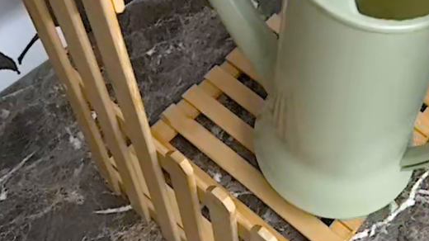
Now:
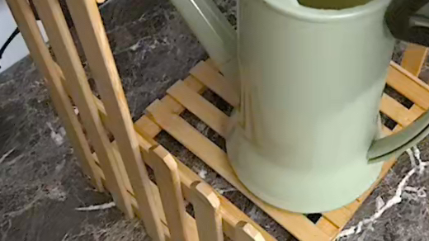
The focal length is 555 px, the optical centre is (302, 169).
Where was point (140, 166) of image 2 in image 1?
[157, 170]
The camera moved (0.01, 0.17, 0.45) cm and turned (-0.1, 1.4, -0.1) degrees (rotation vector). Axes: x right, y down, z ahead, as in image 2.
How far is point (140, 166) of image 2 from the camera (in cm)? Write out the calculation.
Match in image 1: (157, 170)
Lens distortion: small
Without the rotation = (157, 170) rotated by (0.1, -1.4, 0.1) degrees = (142, 169)
Shift in y = 169 − 166 = 3 px, too small to triangulate
Depth ≈ 36.9 cm
